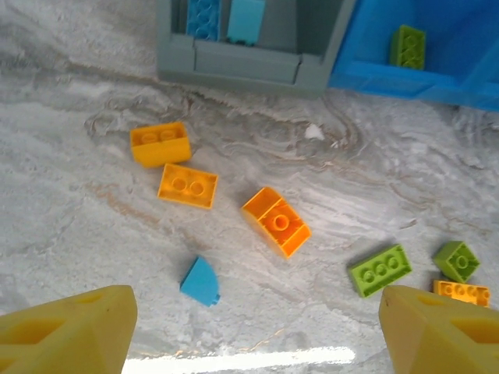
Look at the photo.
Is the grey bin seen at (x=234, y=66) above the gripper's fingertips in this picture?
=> yes
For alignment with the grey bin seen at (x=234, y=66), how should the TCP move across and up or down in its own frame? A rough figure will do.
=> left 2 cm / up 5 cm
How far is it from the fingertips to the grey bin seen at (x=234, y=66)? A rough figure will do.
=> 22 cm
